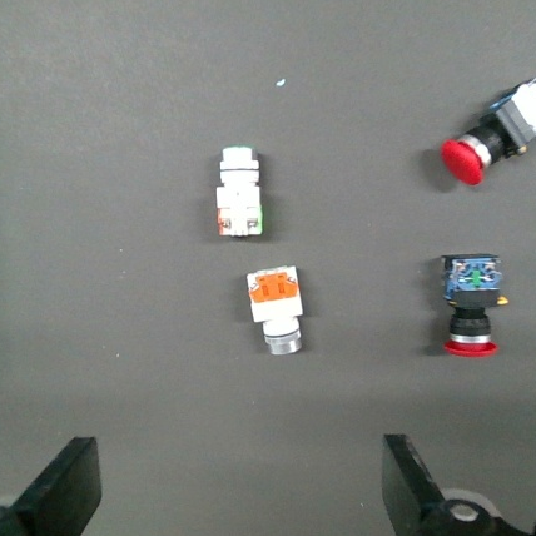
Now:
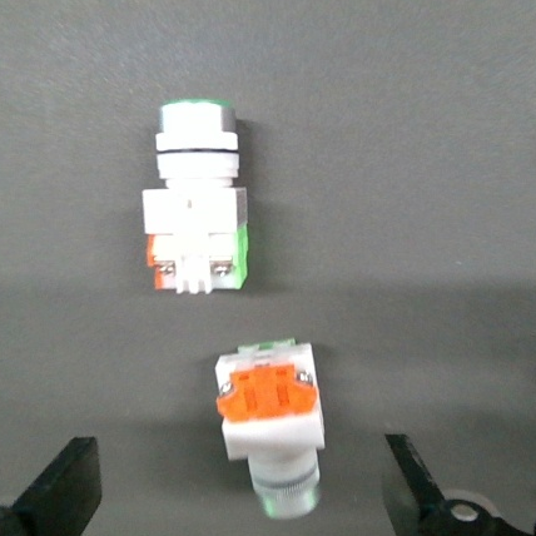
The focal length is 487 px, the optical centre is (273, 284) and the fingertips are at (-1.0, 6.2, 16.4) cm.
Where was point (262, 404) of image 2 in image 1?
[271, 293]
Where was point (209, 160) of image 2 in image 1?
[246, 174]
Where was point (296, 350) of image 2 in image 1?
[287, 268]
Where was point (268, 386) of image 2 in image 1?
[274, 283]
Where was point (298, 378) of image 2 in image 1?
[288, 279]
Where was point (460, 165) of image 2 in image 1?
[367, 175]
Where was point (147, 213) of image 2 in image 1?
[217, 198]
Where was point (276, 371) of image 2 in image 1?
[277, 275]
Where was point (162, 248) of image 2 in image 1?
[224, 215]
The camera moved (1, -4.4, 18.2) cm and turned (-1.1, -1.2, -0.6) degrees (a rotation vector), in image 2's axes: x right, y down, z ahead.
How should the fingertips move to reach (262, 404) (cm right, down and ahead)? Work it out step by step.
In image 1: (271, 293)
Lens distortion: small
Corrected for the turn = (271, 293) rotated by (1.1, 1.2, 0.6) degrees = (281, 284)
Parallax in y = 284 - 404 = -120 px
Pixels from centre = 284 - 284 = 0 px
Depth = (focal length * move down - pixels from centre * move ahead) / parallax = (487 * (-4.4) - 0 * 18.2) / (-120) = (-2142.8 - 0) / (-120) = -2142.8 / (-120) = 17.9 cm
Right of the camera = (x - centre x) * depth / focal length = (262 - 273) * 17.9 / 487 = -0.4 cm
Down from the camera = (y - centre y) * depth / focal length = (404 - 284) * 17.9 / 487 = 4.4 cm
Offset = (right, down, depth) - fingertips = (-0.4, 4.4, 17.9) - (-1.0, 6.2, 16.4) = (0.6, -1.8, 1.5) cm
Would closing now pinch that exact spot? no
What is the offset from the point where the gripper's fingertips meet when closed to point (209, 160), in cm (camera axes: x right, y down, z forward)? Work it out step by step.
In image 1: (246, 174)
Lens distortion: small
Corrected for the turn = (246, 174) rotated by (1.1, 1.2, 0.6) degrees = (257, 164)
Parallax in x = 257 - 209 = 48 px
Pixels from centre = 257 - 273 = -16 px
Depth = (focal length * move right - pixels from centre * move ahead) / parallax = (487 * 1 - (-16) * 18.2) / 48 = (487 - (-291.2)) / 48 = 778.2 / 48 = 16.2 cm
Right of the camera = (x - centre x) * depth / focal length = (209 - 273) * 16.2 / 487 = -2.1 cm
Down from the camera = (y - centre y) * depth / focal length = (160 - 284) * 16.2 / 487 = -4.1 cm
Offset = (right, down, depth) - fingertips = (-2.1, -4.1, 16.2) - (-1.0, 6.2, 16.4) = (-1.1, -10.3, -0.2) cm
Would closing now pinch that exact spot? no
